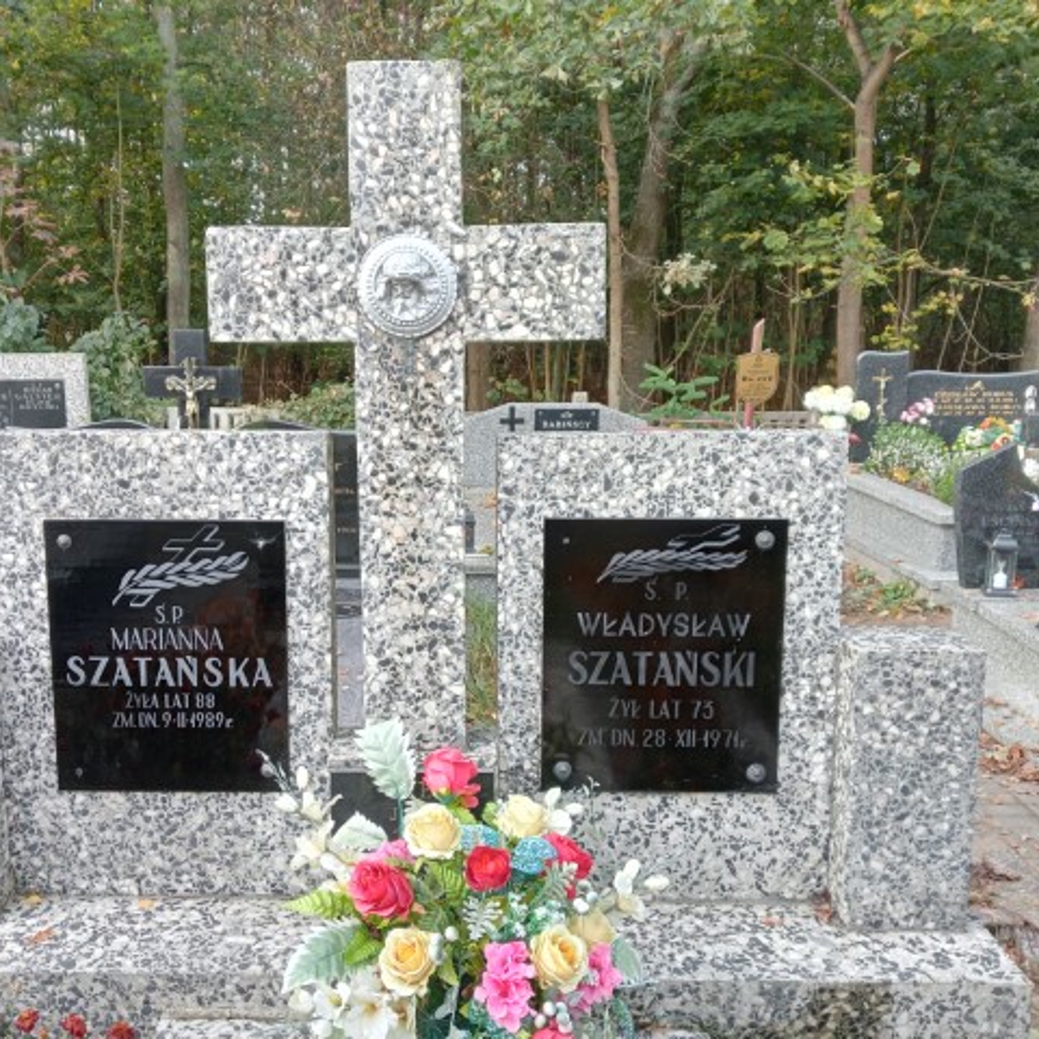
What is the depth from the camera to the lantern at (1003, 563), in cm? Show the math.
Edge pixels: (1003, 530), (1000, 597)
Actual size parallel to the image plane: about 28.1 cm
Size in pixels = sqrt((1003 - 1000)^2 + (597 - 530)^2) = 67 px
Focal length: about 1120 px
Depth = focal length * actual size / size in pixels = 1120 * 28.1 / 67 = 469.7 cm
